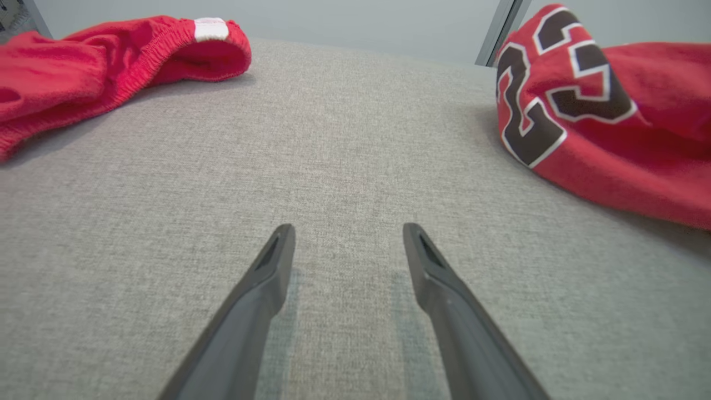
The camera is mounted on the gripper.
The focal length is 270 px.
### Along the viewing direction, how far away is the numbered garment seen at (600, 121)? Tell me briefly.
0.147 m.

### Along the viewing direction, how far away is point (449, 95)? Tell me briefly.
0.247 m.

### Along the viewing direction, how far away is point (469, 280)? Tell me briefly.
0.126 m.

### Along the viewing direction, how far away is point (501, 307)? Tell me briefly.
0.120 m.

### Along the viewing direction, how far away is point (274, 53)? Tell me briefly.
0.277 m.

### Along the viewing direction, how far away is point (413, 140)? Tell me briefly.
0.189 m.

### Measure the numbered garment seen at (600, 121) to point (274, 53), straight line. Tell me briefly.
My estimate is 0.281 m.

